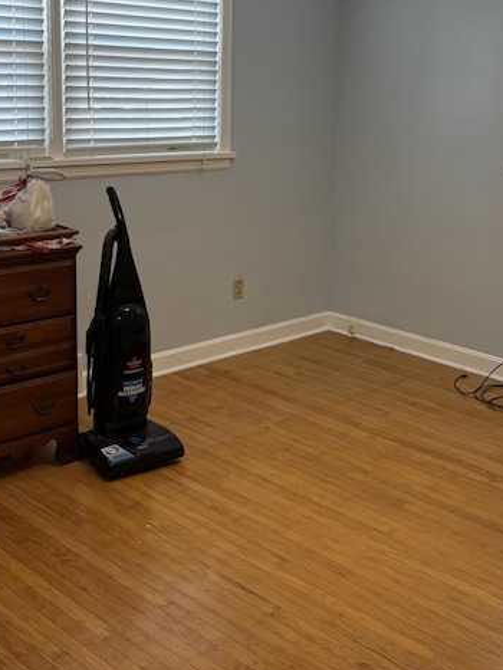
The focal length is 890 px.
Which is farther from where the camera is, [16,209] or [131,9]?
[131,9]

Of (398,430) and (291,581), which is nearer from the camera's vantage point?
(291,581)

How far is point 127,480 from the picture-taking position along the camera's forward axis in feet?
11.7

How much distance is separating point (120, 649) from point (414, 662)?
0.82m

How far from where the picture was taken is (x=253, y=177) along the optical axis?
4.90m

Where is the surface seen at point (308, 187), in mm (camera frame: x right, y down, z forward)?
(340, -880, 5229)

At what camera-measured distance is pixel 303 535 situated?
10.4 ft

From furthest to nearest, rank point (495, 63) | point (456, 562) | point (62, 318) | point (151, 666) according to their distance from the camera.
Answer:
point (495, 63), point (62, 318), point (456, 562), point (151, 666)

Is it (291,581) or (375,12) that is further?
(375,12)

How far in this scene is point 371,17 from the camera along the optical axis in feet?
16.2

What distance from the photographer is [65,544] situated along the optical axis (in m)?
3.10

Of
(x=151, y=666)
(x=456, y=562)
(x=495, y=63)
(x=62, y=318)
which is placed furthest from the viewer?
(x=495, y=63)

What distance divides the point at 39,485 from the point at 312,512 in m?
1.06

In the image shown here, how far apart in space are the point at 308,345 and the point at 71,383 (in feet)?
6.42

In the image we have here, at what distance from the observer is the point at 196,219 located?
4676 millimetres

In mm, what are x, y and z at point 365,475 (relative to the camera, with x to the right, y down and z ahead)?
(467, 566, 3634)

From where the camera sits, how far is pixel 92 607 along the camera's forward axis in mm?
2752

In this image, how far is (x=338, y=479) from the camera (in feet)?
11.8

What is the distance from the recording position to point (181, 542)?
123 inches

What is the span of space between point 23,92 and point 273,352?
204 cm

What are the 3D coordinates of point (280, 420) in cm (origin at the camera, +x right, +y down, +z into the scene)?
(14, 39, 416)

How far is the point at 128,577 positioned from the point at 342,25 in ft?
11.5

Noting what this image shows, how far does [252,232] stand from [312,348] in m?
0.78
